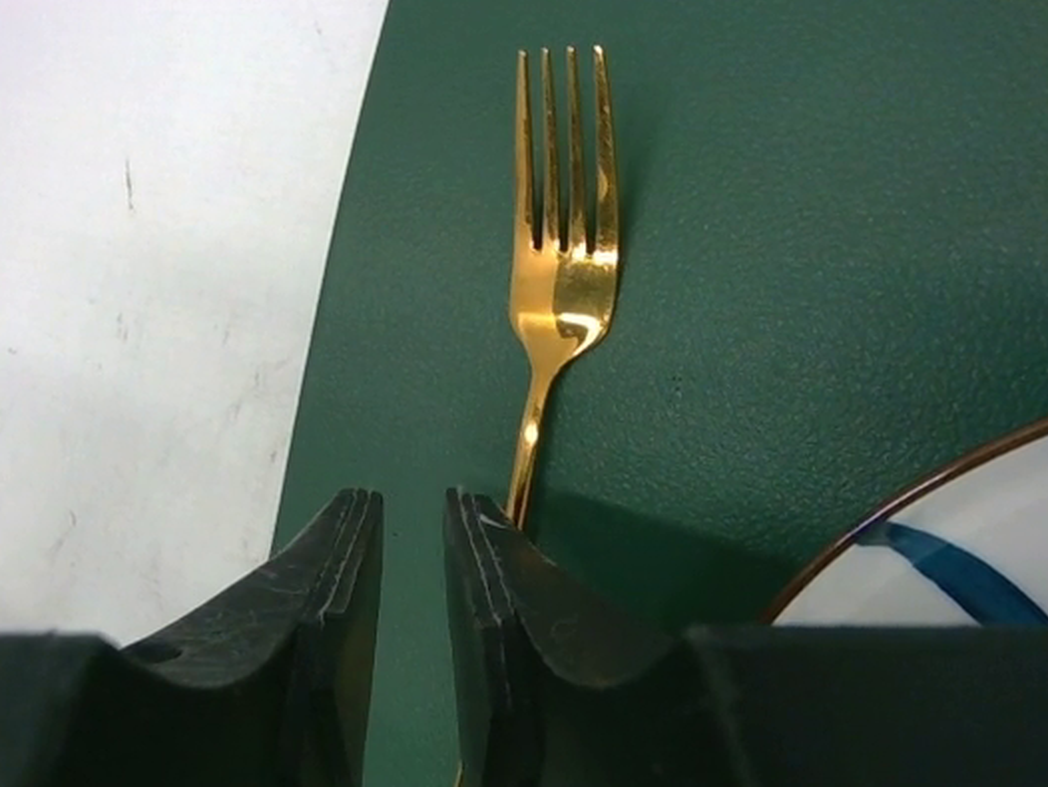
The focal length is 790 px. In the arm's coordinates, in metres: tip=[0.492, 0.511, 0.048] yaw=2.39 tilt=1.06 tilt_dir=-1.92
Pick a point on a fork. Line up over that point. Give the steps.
Fork: at (562, 289)
Going straight down, the gripper lands at: (477, 489)
Offset right in the picture ~ 0.022 m
Offset up in the picture ~ 0.041 m
Picture right, in the arm's axes = (cos(yaw), sin(yaw)) = (cos(2.39), sin(2.39)) = (-0.731, 0.683)
Picture up, in the arm's axes = (-sin(yaw), cos(yaw)) = (-0.683, -0.731)
Move = offset right * picture right + offset up * picture up = 0.022 * (-0.731, 0.683) + 0.041 * (-0.683, -0.731) = (-0.044, -0.015) m
Target = tip + move = (0.492, 0.511) + (-0.044, -0.015) = (0.448, 0.496) m
Distance to move = sqrt((-0.044)**2 + (-0.015)**2) = 0.046 m
Lined up before moving (within 0.02 m)? 0.046 >= 0.02, so no
